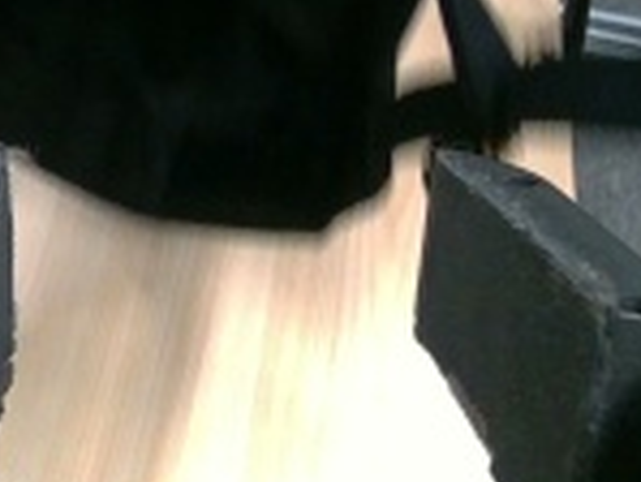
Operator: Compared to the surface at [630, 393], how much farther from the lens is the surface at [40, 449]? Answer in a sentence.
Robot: Depth difference is 7.8 inches.
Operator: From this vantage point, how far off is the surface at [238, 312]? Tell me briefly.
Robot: About 12.5 inches from the camera.
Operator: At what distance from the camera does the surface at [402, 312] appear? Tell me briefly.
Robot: About 13.0 inches.
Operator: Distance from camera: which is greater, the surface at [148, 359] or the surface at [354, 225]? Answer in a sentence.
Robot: It's the surface at [354, 225].
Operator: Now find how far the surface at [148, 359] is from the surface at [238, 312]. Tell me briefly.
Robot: Approximately 1.4 inches.
